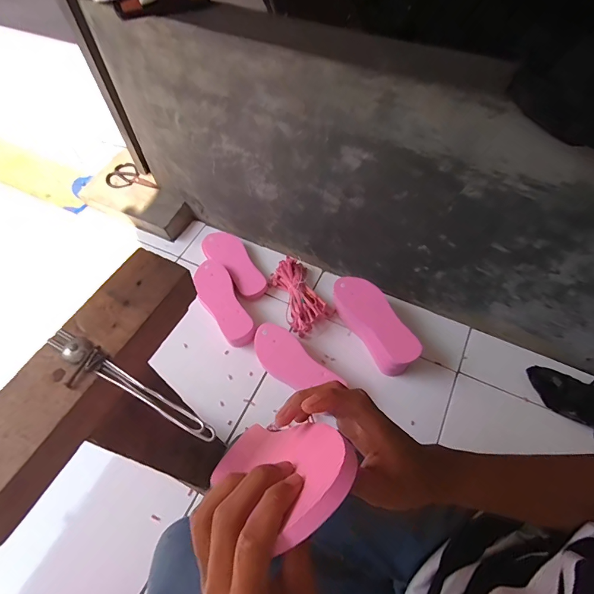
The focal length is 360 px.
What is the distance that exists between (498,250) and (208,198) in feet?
2.312

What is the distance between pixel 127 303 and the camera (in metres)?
0.282

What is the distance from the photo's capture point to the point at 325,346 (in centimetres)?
86.3

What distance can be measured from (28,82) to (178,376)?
5.495 feet

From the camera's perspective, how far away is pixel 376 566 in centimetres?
44.4

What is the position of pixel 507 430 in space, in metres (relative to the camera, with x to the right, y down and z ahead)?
(0.450, 0.285, 0.766)

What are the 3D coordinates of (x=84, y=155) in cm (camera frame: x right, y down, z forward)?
(-78.2, -52.0, 131.7)

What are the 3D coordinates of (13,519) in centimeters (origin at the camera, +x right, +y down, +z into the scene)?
(-18.1, 14.2, 22.9)

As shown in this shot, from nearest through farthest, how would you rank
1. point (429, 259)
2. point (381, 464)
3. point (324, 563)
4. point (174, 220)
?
point (381, 464) < point (324, 563) < point (429, 259) < point (174, 220)

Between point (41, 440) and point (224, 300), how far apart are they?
636 mm

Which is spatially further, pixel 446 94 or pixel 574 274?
pixel 574 274

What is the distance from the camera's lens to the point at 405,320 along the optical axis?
85.9 cm

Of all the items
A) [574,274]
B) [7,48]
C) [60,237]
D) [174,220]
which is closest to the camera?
[574,274]

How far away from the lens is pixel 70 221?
124.1 cm

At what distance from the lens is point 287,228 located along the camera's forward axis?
90.5cm

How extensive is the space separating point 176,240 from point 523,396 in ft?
3.160

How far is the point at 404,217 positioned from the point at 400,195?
5.0 centimetres

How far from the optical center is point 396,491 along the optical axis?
276 mm

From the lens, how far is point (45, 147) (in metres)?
1.372

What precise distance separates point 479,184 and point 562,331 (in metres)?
0.383

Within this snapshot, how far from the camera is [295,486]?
217 mm

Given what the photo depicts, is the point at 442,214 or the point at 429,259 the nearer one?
the point at 442,214

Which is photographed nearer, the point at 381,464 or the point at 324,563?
the point at 381,464
